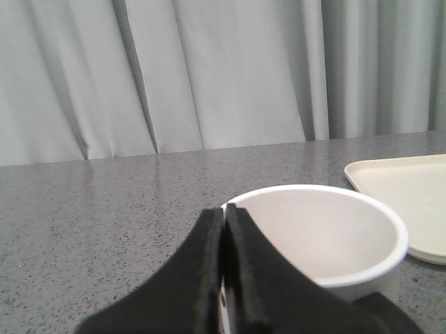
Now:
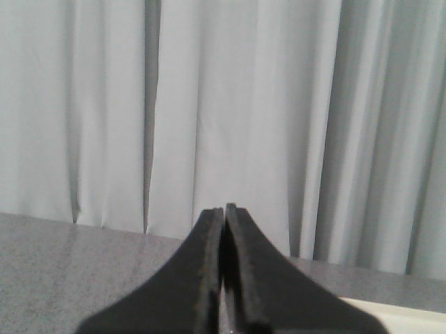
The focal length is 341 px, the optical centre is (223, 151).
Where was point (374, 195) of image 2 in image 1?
[384, 58]
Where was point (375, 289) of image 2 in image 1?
[398, 149]
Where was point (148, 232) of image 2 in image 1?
[159, 151]
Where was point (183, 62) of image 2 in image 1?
out of view
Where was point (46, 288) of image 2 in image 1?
[69, 216]
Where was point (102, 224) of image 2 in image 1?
[113, 154]
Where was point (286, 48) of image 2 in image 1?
out of view
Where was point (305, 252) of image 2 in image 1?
[321, 134]
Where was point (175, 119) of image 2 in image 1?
[153, 25]
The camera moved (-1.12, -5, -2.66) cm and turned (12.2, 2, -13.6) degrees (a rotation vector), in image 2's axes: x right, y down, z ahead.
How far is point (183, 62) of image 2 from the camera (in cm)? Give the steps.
Match in image 1: out of view, so can't triangulate
Depth ≈ 62.5 cm
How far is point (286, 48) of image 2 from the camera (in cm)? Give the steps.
Match in image 1: out of view, so can't triangulate
Depth ≈ 63.0 cm
